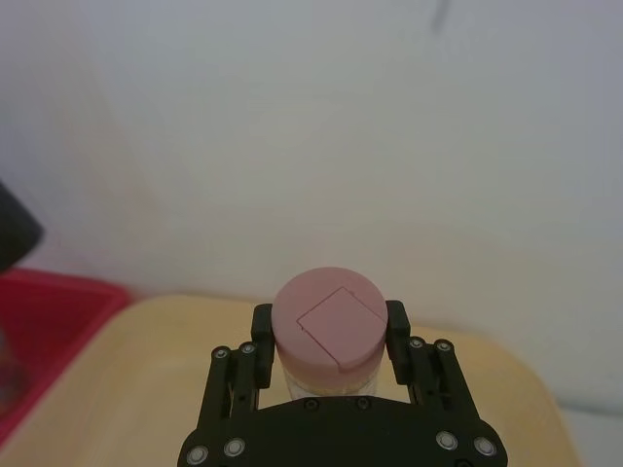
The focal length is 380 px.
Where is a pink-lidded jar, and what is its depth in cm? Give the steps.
Position in the image: (327, 319)
Endpoints: (274, 334), (385, 327)
Span in the image = √((385 - 274)² + (334 - 327)²) = 111 px
Real span ≈ 4.6 cm
Depth = focal length · real span / span in the image = 380 · 4.6 / 111 = 15.7 cm
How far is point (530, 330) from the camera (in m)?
0.31
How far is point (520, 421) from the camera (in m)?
0.30
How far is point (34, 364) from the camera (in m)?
0.35
